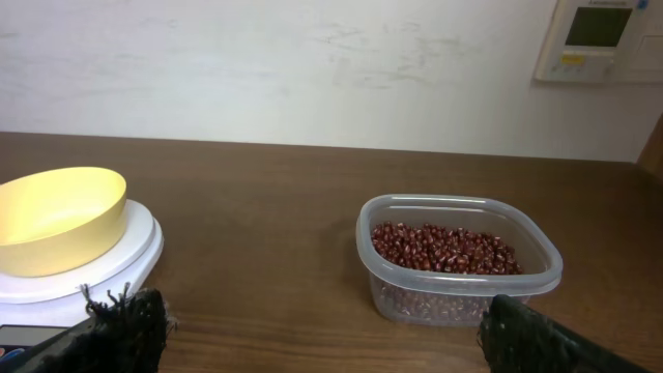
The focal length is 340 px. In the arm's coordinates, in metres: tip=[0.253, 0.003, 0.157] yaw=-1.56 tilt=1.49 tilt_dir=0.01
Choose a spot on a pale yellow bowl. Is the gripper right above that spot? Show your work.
Pale yellow bowl: pixel (63, 218)
Where the gripper would land: below the picture
Gap right in the picture ≈ -0.263 m
Gap up in the picture ≈ 0.209 m
Picture right, in the arm's axes = (cos(yaw), sin(yaw)) = (cos(-1.56), sin(-1.56)) = (0.011, -1.000)
Picture up, in the arm's axes = (-sin(yaw), cos(yaw)) = (1.000, 0.011)
Move = gap right * picture right + gap up * picture up = -0.263 * (0.011, -1.000) + 0.209 * (1.000, 0.011) = (0.206, 0.265) m
Target = tip + move = (0.253, 0.003) + (0.206, 0.265) = (0.459, 0.268) m
Length of the move = sqrt(0.206^2 + 0.265^2) = 0.336 m
Lined up (within 0.02 m)? 0.336 >= 0.02, so no
